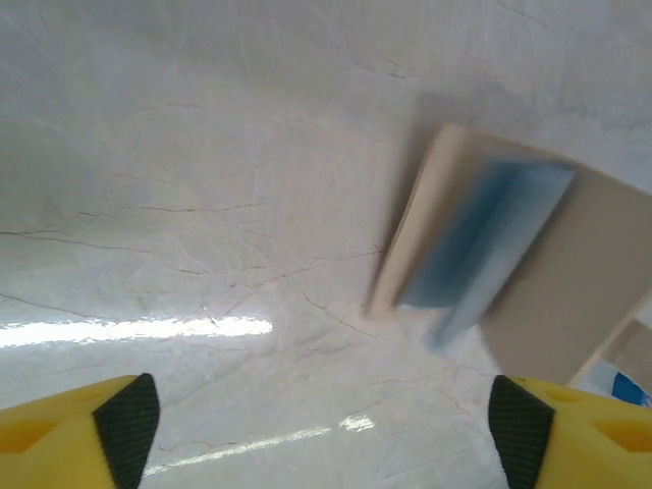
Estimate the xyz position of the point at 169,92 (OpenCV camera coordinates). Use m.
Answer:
(-0.047, -0.048, 0.123)

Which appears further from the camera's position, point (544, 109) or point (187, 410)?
point (544, 109)

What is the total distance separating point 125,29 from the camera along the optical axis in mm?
112

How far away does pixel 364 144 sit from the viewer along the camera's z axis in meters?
0.17

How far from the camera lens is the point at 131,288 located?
0.448ft

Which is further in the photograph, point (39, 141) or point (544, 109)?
point (544, 109)

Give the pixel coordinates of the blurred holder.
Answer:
(555, 294)

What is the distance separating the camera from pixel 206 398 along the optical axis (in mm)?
169

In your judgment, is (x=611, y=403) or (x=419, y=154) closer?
(x=611, y=403)

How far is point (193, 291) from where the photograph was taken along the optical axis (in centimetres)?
14.9

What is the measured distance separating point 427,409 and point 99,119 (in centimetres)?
25.9

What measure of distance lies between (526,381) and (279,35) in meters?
0.13

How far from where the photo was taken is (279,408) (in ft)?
0.64

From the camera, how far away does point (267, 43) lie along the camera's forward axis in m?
0.13

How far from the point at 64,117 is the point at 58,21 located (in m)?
0.02

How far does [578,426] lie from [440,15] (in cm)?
16.6

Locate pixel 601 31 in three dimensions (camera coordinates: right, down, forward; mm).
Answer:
(170, -130, 239)

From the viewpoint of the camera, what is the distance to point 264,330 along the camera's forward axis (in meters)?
0.17
